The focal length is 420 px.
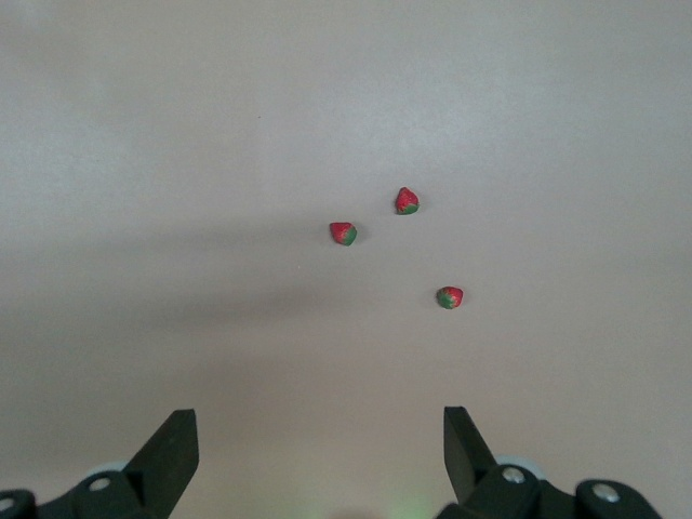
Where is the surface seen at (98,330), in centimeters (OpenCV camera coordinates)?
(-38.8, 10.7, 64.4)

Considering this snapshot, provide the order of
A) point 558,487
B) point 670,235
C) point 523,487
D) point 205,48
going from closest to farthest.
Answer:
point 523,487, point 205,48, point 670,235, point 558,487

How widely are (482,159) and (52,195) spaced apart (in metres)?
0.62

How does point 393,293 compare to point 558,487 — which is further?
point 558,487

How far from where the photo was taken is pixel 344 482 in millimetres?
703

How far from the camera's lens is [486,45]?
54.9cm

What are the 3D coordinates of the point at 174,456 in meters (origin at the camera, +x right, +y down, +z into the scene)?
(-0.055, 0.062, 0.131)

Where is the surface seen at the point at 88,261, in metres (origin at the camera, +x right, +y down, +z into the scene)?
(-0.389, 0.000, 0.620)

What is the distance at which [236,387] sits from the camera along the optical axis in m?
0.66

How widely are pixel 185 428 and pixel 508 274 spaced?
22.13 inches

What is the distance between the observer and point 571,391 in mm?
661

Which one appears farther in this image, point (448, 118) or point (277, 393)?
point (277, 393)

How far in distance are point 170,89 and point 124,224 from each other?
0.20 m

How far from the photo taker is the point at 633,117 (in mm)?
567

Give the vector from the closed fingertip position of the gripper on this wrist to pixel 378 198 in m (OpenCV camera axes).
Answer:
(0.054, -0.149, 0.431)

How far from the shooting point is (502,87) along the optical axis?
56.0 centimetres

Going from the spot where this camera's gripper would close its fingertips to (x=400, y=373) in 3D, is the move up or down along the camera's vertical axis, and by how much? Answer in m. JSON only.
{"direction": "down", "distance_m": 0.117}

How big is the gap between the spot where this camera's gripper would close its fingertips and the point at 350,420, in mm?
550

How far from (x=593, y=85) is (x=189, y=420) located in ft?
2.09

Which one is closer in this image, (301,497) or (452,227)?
(452,227)

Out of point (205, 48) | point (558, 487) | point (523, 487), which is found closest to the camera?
point (523, 487)

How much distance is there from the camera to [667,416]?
2.191 ft

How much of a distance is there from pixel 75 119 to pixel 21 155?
9.7 centimetres

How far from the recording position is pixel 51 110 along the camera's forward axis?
573 mm

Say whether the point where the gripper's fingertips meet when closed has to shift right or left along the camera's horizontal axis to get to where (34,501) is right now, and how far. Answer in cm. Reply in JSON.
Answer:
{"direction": "left", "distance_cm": 6.7}

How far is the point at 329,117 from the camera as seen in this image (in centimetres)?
57.1

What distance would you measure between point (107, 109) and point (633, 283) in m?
0.80
